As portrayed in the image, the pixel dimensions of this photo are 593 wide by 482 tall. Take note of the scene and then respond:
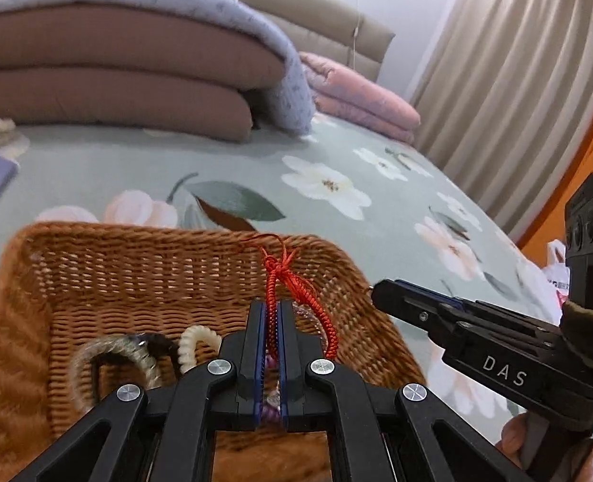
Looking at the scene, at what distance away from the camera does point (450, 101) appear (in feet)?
5.63

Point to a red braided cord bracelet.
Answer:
(304, 297)

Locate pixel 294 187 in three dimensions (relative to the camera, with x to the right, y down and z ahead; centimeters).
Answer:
(-0.4, -9.0, 49.3)

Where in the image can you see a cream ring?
(189, 342)

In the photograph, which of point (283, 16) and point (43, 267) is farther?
point (283, 16)

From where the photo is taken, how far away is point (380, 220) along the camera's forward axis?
53.5 cm

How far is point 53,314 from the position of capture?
0.524 ft

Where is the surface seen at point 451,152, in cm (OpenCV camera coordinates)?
(107.2, -58.9, 174.8)

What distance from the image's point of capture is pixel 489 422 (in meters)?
0.26

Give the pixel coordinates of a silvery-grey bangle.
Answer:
(108, 359)

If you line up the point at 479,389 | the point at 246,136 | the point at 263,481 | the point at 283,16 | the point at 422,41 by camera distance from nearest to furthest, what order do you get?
1. the point at 263,481
2. the point at 479,389
3. the point at 246,136
4. the point at 283,16
5. the point at 422,41

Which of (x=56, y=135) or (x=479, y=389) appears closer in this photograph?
(x=479, y=389)

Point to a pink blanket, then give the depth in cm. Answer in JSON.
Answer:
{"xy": [356, 102], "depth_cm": 117.0}

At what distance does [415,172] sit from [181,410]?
3.622 feet

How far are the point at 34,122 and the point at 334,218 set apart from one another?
54.8 cm

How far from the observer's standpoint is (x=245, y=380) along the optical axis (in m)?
0.07

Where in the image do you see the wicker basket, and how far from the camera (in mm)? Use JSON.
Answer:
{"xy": [42, 240], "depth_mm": 150}

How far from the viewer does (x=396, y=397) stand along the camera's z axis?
6.9 cm

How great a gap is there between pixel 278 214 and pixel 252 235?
16.7 cm

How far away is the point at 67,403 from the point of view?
0.408 ft

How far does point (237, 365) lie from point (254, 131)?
635 mm

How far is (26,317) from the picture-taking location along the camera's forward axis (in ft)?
0.42
